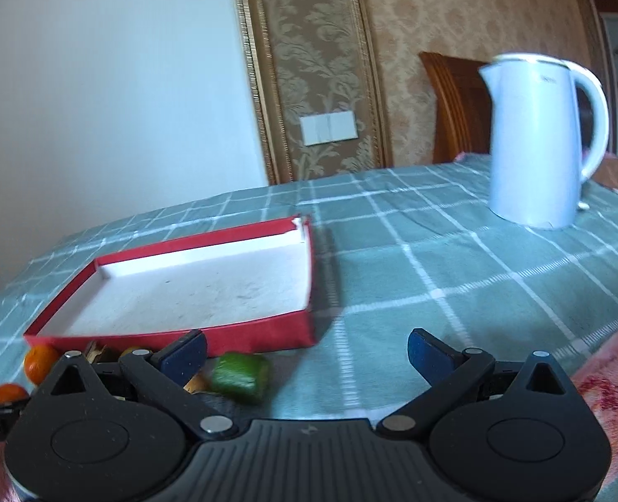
How far is the white kettle seen at [540, 148] from the spot at pixel [200, 339]? Use centimetres. Answer: 41.5 cm
Can you tell how far the white kettle seen at [540, 148] is from the camera? Use centimetres. Answer: 29.7 cm
the camera and the spot at pixel [200, 339] more than 9 cm apart? True or false? Answer: True
